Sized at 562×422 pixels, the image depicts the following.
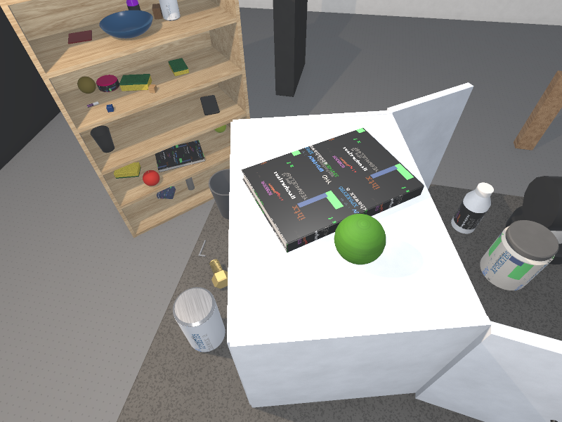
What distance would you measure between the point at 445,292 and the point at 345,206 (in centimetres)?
14.7

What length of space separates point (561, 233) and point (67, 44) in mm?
1574

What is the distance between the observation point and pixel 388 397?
0.576 meters

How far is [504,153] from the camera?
2202 mm

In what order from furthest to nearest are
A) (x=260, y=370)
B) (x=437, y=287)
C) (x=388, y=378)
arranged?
(x=388, y=378) → (x=260, y=370) → (x=437, y=287)

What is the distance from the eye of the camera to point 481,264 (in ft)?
2.349

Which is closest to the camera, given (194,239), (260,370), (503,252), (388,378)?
(260,370)

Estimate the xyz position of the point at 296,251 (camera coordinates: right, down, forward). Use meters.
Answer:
(0.019, 0.048, 0.423)

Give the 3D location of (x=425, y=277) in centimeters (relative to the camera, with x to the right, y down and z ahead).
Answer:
(16.2, 7.4, 39.8)

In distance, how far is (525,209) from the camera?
0.731m

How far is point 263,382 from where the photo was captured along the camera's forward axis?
0.463 m

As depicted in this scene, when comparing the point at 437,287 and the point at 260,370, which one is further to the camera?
the point at 260,370

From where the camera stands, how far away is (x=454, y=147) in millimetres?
2247

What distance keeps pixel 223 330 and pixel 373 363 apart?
0.287 m

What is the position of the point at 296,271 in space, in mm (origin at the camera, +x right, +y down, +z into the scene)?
(17, 69, 405)

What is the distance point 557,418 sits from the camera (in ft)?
1.499

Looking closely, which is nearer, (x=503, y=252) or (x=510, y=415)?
(x=510, y=415)

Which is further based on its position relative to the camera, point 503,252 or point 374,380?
point 503,252

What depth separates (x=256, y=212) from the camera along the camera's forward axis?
0.462m

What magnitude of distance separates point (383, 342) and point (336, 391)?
202 mm

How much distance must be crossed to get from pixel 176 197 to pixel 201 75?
715mm

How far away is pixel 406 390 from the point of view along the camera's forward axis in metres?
0.563

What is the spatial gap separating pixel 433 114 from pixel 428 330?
0.437 m
